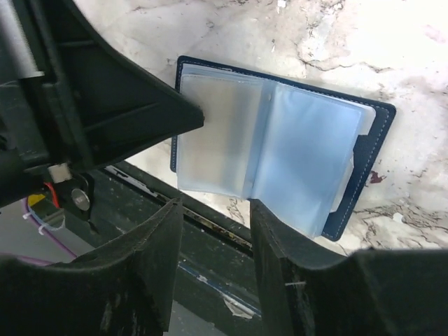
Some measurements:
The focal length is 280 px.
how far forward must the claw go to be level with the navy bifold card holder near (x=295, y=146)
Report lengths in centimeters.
5.0

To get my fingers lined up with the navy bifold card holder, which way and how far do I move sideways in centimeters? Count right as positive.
+5.3

